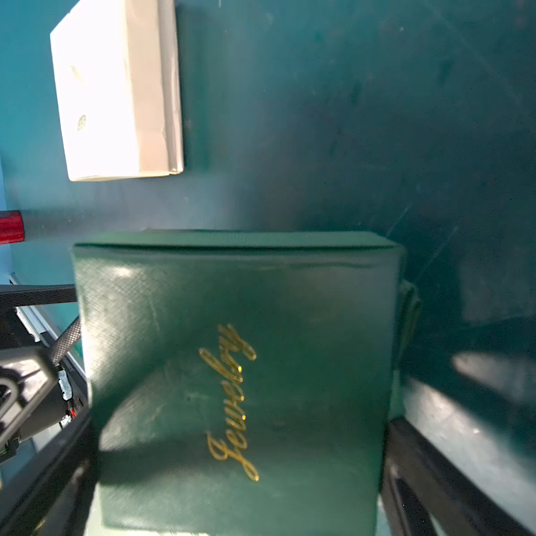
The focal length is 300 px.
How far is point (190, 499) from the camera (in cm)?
8.1
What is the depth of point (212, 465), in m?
0.080
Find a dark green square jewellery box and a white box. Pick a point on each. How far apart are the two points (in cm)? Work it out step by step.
Dark green square jewellery box: pixel (245, 333), depth: about 7.3 cm
White box: pixel (115, 52), depth: about 14.7 cm
Gap in the image plane: about 12.6 cm
Depth gap = 14.7 - 7.3 = 7.4 cm
Straight-line distance = sqrt(gap in the image plane^2 + depth gap^2) = sqrt(12.6^2 + 7.4^2) = 14.6 cm
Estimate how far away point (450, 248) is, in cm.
9.5
